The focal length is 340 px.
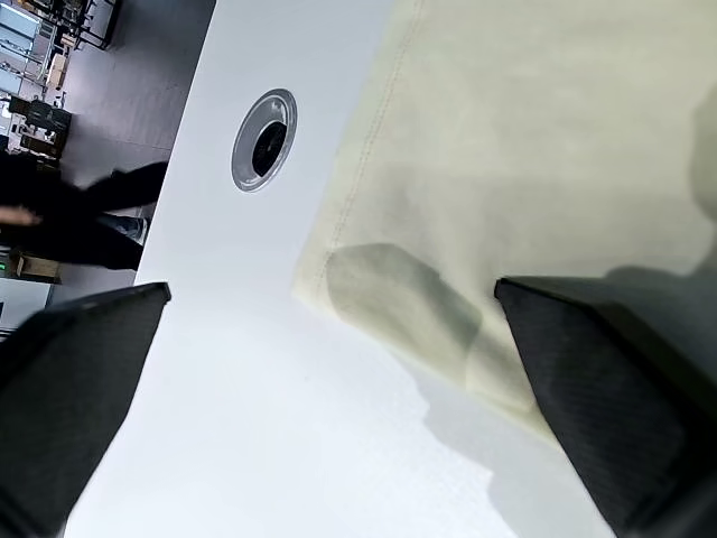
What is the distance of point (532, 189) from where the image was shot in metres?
0.099

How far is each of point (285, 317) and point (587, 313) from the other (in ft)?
0.454

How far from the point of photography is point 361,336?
13.4 centimetres

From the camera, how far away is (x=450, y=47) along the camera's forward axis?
0.427ft

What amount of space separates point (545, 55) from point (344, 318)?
0.368ft

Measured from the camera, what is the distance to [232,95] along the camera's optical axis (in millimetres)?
277

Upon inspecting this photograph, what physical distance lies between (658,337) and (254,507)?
0.585 ft

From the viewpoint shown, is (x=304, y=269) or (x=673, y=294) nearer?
(x=673, y=294)

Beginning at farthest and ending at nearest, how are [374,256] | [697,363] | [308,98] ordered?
[308,98] > [374,256] > [697,363]

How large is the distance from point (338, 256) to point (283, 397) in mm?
74

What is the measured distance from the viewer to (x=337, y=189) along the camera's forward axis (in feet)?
0.526

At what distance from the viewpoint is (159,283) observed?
0.095 m

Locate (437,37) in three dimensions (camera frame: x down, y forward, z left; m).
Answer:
(-0.099, 0.135, -0.031)

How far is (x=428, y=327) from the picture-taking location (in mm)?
113

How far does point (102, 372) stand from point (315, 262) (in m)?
0.102

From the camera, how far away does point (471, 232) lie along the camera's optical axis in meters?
0.109

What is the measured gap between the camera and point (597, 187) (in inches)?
3.46

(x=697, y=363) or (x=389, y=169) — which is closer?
(x=697, y=363)

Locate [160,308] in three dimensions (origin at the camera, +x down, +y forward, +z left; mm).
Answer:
(6, 94, 55)

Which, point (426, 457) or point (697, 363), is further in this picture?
point (426, 457)

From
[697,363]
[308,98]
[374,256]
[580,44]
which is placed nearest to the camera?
[697,363]

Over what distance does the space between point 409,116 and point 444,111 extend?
0.055 ft

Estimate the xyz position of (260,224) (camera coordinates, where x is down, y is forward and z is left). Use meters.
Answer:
(-0.038, 0.212, 0.063)
